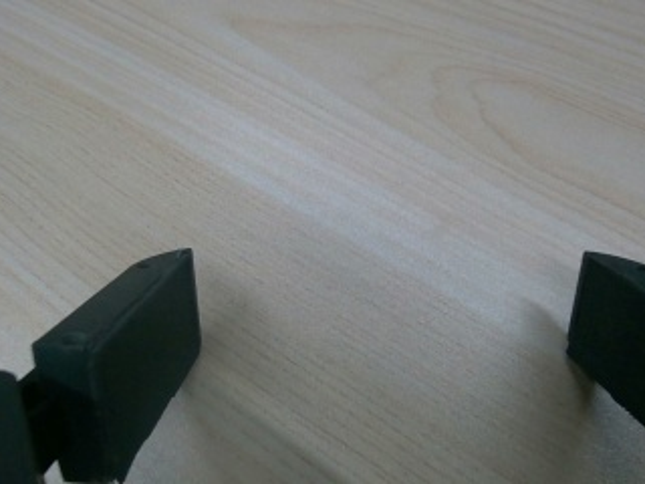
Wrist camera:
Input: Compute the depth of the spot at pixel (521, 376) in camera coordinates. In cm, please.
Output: 9.3 centimetres
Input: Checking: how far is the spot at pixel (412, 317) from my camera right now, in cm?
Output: 10.0 centimetres
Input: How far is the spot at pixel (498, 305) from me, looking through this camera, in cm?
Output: 10.0 centimetres
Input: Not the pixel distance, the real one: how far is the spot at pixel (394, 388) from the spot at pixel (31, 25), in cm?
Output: 16.9 centimetres
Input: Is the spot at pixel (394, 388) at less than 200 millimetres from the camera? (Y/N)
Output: Y
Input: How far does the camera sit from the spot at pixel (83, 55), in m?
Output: 0.147 metres
